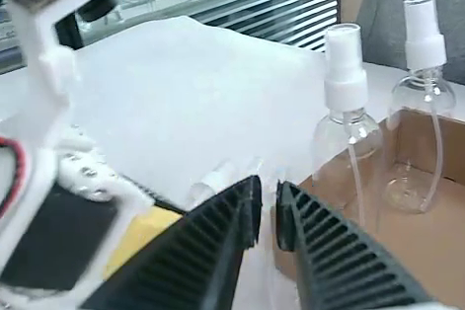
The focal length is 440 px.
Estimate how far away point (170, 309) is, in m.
0.083
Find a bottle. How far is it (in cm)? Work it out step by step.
Location: (422, 91)
Endpoints: (391, 99), (453, 108)
Apparent size = √((453 − 391)² + (108 − 99)²) = 63 px
Real size ≈ 4.5 cm
Distance = focal length × real size ÷ apparent size = 440 × 4.5 ÷ 63 = 31.4 cm
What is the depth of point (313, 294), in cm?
8.8
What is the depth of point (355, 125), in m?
0.256
